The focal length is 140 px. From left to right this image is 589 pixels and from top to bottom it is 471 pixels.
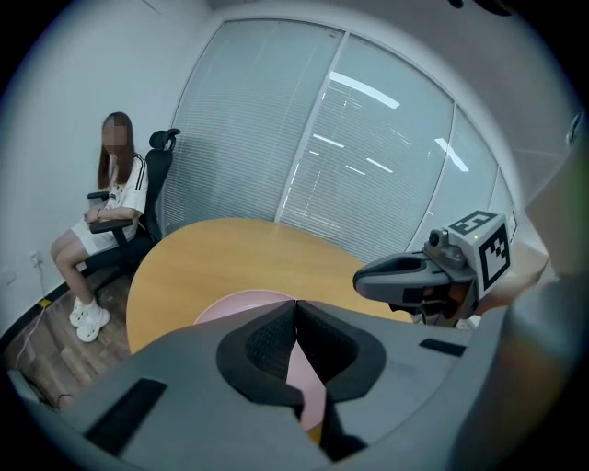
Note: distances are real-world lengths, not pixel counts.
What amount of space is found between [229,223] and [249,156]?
0.53 meters

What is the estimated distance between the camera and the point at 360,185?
0.92m

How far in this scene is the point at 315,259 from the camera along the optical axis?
25.26 inches

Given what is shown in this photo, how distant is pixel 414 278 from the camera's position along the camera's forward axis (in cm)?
11.9

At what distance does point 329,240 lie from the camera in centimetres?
106.0

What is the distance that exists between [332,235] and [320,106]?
3.109 ft

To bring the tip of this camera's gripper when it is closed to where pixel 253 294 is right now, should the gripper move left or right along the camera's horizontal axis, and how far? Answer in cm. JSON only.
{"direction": "left", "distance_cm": 9.4}

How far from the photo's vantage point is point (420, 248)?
1.05 metres

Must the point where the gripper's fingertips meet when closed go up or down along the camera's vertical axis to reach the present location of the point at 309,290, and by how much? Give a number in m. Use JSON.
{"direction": "down", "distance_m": 0.130}

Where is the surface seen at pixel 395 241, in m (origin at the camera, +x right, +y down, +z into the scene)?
(0.858, 0.063, 1.045)

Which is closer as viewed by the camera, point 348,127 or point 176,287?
point 176,287

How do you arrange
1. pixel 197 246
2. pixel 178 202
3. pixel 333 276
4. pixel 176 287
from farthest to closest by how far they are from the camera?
pixel 178 202
pixel 333 276
pixel 197 246
pixel 176 287

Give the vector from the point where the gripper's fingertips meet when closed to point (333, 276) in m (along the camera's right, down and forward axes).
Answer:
(0.154, 0.126, 0.454)

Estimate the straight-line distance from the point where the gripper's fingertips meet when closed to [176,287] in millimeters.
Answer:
328

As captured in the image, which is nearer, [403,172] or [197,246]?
[197,246]

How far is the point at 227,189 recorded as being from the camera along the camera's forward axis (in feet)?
3.15

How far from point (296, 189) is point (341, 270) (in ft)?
2.05

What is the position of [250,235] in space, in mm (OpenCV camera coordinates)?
(-207, 8, 631)

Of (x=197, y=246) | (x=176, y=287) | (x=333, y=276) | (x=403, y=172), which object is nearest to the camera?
(x=176, y=287)

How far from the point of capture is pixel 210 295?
11.10 inches

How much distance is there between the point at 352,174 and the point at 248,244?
832mm

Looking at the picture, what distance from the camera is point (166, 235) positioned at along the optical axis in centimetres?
110.3

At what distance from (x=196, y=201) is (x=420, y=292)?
52.43 inches

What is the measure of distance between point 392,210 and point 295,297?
103.4 centimetres

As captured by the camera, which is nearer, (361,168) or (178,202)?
(361,168)

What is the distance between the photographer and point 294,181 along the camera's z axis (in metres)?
0.93

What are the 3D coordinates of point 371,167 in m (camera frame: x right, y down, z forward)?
(0.549, -0.480, 0.877)
